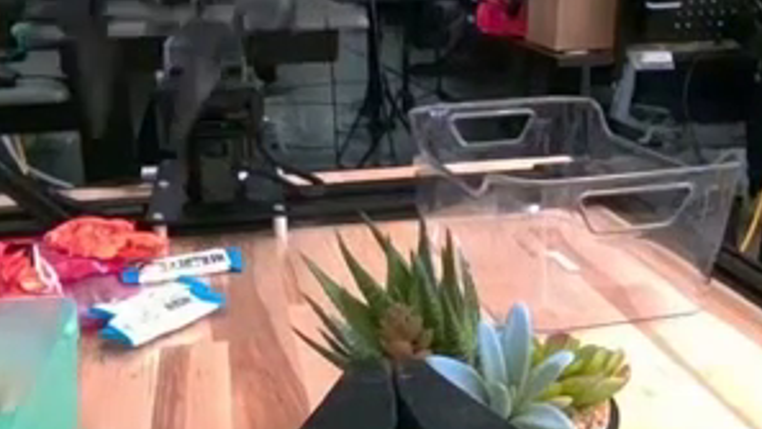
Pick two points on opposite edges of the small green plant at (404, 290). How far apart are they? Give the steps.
Physical span ≈ 6.5 cm
Opposite edges: (328, 298), (474, 283)
Span in pixels = √((474 - 328)² + (298 - 283)²) = 147 px
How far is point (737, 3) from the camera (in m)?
2.40
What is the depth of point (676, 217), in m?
0.54
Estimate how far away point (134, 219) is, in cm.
76.3
